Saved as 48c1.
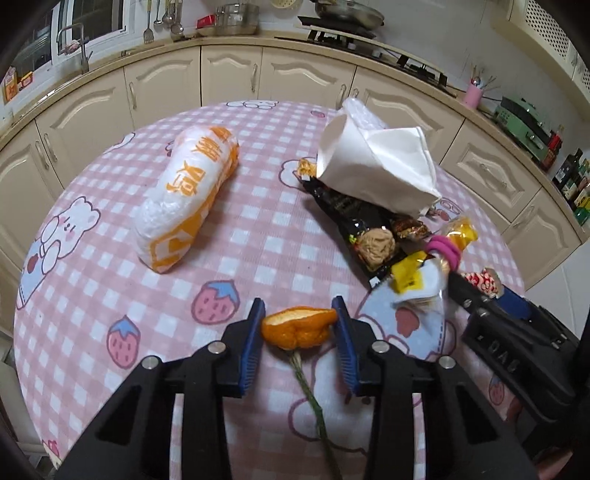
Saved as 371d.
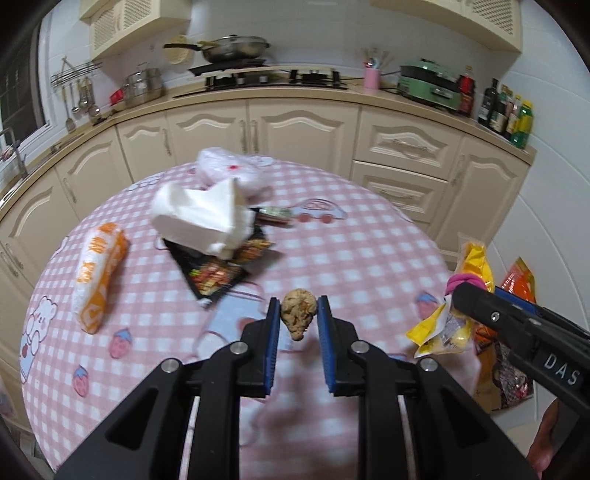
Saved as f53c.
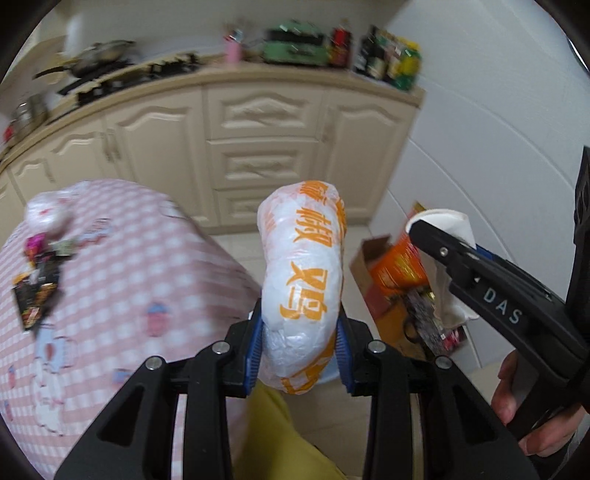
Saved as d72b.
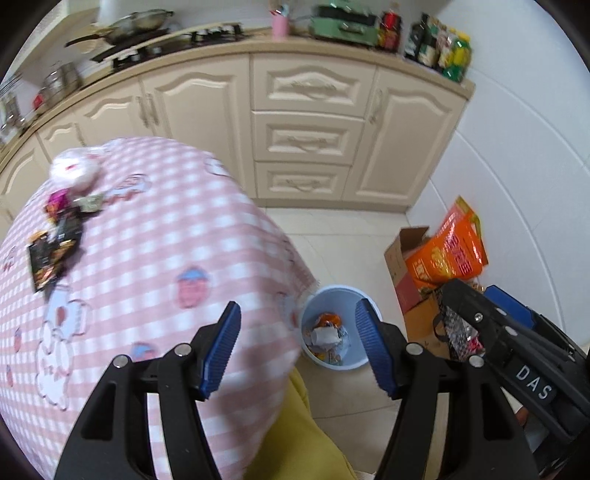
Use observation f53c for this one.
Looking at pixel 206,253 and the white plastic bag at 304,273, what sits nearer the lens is the white plastic bag at 304,273.
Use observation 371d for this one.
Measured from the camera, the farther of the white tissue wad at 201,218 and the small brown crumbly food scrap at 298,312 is the white tissue wad.
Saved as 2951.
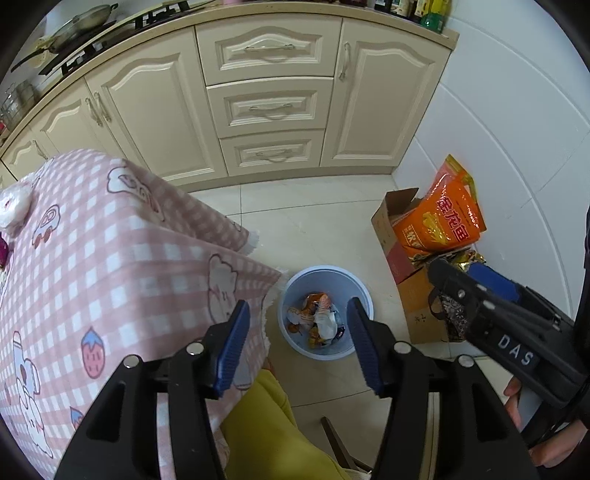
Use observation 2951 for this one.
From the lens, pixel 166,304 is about 12 cm away.
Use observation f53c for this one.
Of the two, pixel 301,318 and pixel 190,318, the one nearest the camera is pixel 301,318.
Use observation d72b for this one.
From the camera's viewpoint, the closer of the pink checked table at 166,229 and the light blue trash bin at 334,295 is the pink checked table.
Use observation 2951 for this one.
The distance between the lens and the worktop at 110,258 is 11 cm.
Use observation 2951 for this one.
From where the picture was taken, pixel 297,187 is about 103 cm away.
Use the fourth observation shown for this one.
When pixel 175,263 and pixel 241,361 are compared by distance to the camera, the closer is pixel 241,361.
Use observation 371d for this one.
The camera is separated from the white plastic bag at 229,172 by 26 cm.
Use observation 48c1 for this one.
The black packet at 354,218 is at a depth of 16 cm.
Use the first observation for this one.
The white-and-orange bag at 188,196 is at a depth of 11 cm.
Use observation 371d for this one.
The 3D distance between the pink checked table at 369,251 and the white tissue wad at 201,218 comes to 16 cm.
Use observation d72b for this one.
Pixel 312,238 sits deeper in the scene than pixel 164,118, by 41 cm.
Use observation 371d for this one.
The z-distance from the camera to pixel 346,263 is 21 cm.
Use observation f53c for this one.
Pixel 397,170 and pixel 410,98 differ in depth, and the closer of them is pixel 410,98.
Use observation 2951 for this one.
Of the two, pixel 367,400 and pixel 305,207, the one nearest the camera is pixel 367,400.
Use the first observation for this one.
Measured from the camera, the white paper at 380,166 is 13 cm away.
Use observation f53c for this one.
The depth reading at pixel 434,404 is 5 cm.
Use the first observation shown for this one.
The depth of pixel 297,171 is 21 cm.
